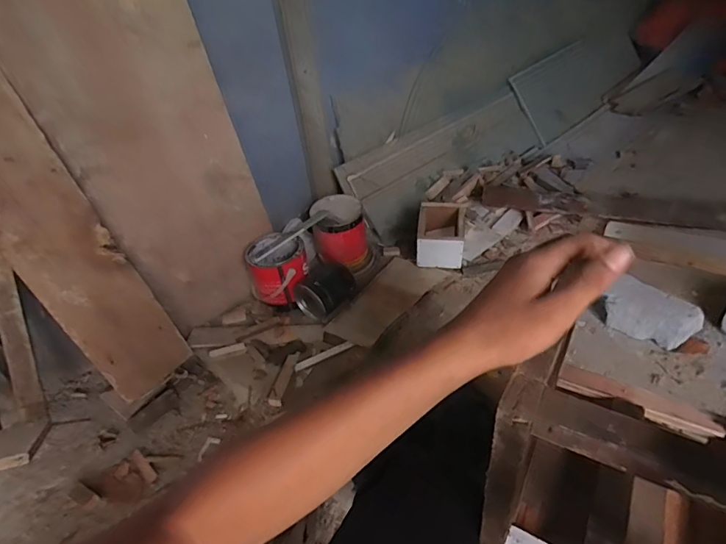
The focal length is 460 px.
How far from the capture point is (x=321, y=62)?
1.269 metres

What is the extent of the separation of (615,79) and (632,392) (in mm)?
2051

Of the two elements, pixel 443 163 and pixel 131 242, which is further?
pixel 443 163

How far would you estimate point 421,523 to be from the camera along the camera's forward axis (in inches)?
17.97

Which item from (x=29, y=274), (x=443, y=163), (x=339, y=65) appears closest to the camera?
(x=29, y=274)

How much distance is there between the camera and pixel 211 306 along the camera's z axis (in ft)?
3.968

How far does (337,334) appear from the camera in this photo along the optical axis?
45.44 inches

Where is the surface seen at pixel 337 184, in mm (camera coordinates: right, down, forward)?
(-77, -268, 1414)

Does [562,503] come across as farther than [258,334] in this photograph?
No

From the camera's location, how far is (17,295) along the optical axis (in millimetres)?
917

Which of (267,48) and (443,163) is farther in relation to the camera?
(443,163)

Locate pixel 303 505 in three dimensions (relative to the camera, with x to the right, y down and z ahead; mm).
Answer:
(-43, 170, 335)

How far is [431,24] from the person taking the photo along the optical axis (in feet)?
4.754

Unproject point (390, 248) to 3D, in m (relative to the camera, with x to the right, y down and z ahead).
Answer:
(0.083, -0.072, 1.374)

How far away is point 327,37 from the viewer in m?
1.251

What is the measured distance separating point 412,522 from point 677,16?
8.505 ft

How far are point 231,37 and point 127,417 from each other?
93.1cm

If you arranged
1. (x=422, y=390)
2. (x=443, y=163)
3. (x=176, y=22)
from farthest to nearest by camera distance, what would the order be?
(x=443, y=163) > (x=176, y=22) > (x=422, y=390)

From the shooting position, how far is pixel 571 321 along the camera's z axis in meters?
0.304

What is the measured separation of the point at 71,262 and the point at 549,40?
6.100ft

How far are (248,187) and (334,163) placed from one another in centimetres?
33.1

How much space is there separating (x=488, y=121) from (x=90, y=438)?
5.102 feet

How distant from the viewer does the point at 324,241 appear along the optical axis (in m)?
1.253
